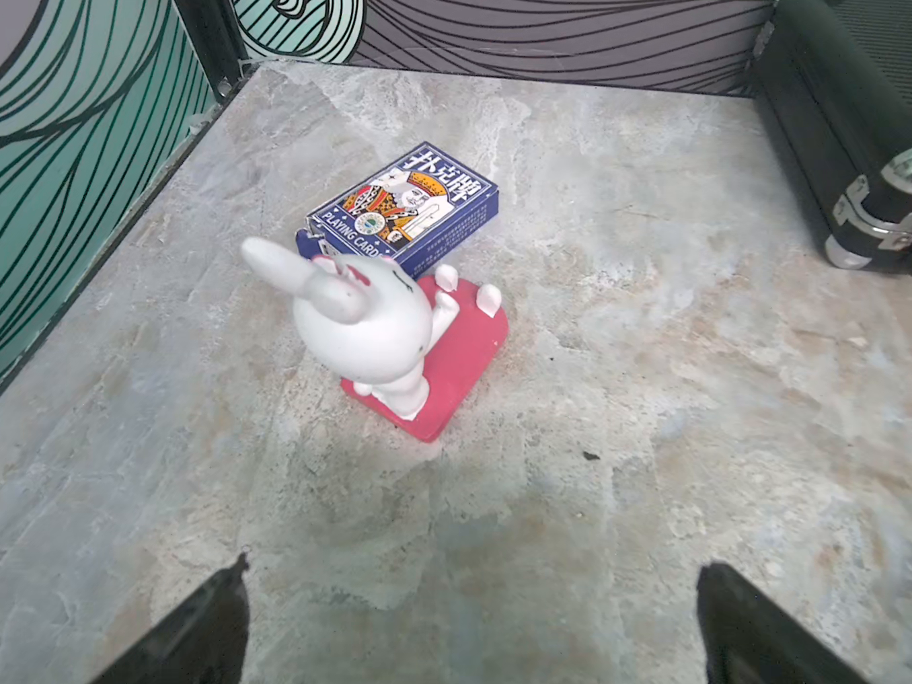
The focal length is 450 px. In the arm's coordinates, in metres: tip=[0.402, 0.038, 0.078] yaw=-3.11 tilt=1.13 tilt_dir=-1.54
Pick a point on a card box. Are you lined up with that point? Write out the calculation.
Card box: at (403, 205)
Spot straight below the gripper: (471, 627)
Offset right in the image ≈ -0.037 m
Offset up in the image ≈ 0.185 m
Image right, in the arm's axes = (cos(yaw), sin(yaw)) = (cos(-3.11), sin(-3.11)) = (-1.000, -0.032)
Image up, in the arm's axes = (-sin(yaw), cos(yaw)) = (0.032, -1.000)
Move = offset right × image right + offset up × image up = -0.037 × (-1.000, -0.032) + 0.185 × (0.032, -1.000) = (0.043, -0.184) m
Target = tip + move = (0.402, 0.038) + (0.043, -0.184) = (0.445, -0.146) m
Length of the move = √(0.043² + (-0.184)²) = 0.189 m
Lined up (within 0.02 m)? 0.189 ≥ 0.02, so no
